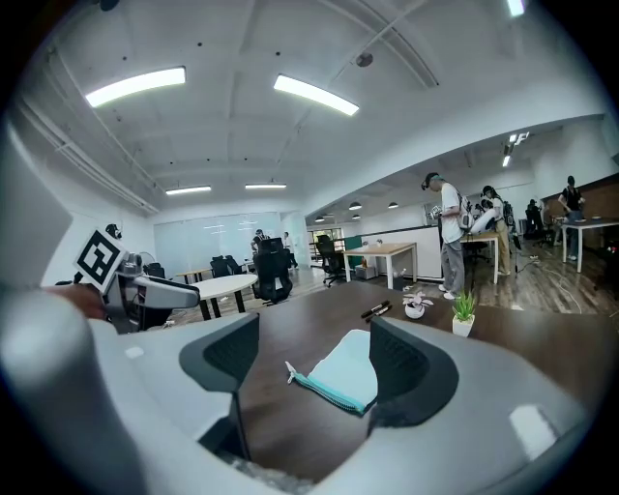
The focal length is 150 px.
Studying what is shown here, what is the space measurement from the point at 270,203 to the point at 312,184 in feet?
5.43

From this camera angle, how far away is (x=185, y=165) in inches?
116.94

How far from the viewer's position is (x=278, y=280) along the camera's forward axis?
6.286ft

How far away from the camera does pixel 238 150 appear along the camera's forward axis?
3.17 metres

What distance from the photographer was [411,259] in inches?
91.17

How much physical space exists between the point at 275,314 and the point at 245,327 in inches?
24.13

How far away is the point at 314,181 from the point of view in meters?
4.58

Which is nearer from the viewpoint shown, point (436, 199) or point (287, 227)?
point (436, 199)

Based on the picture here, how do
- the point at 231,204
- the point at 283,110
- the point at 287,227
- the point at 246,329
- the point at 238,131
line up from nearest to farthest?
1. the point at 246,329
2. the point at 283,110
3. the point at 238,131
4. the point at 231,204
5. the point at 287,227

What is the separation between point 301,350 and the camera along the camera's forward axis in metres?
0.36

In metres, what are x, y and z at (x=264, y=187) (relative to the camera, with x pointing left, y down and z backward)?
(1.342, -1.647, -3.845)

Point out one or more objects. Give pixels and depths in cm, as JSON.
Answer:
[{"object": "pouch", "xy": [347, 376], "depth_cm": 23.1}]

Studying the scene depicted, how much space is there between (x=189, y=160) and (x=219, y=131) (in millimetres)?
1398

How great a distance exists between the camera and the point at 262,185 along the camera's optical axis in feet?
12.33

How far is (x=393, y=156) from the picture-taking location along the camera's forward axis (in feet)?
7.59

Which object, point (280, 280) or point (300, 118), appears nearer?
point (280, 280)

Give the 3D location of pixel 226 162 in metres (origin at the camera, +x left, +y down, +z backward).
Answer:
(2.453, -2.376, -3.522)

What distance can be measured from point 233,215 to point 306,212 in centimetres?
258.2
